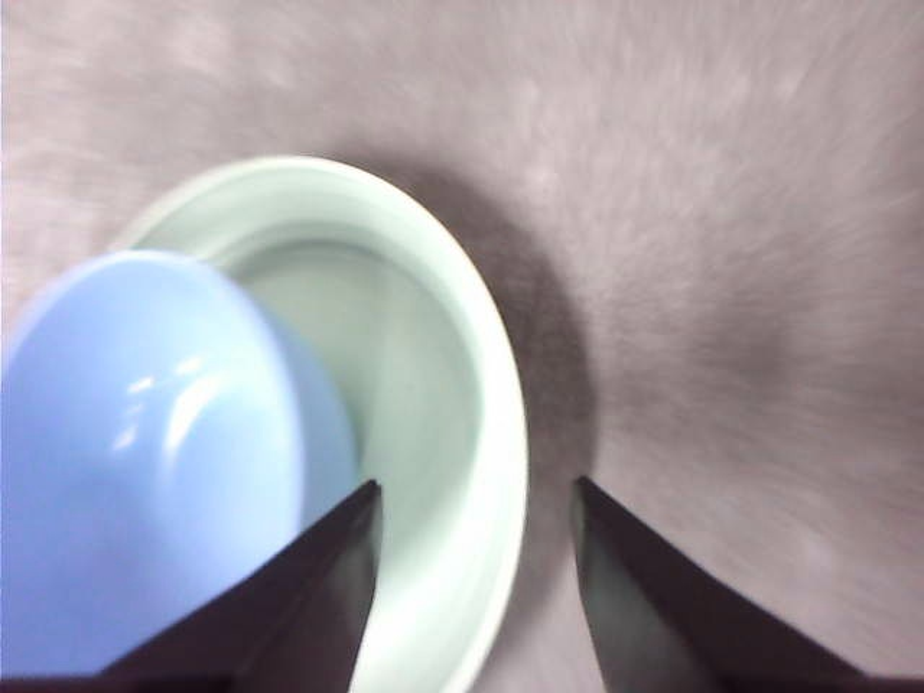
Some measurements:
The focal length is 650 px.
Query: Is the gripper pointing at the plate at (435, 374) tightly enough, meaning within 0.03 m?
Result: Yes
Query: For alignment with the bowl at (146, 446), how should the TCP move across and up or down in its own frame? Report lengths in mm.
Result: Left 116 mm; down 45 mm
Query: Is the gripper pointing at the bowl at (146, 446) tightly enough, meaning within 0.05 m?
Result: No
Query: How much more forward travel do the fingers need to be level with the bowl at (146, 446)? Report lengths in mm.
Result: 98 mm
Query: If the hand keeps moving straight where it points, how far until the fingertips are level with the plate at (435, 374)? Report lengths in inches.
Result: 3.1 in
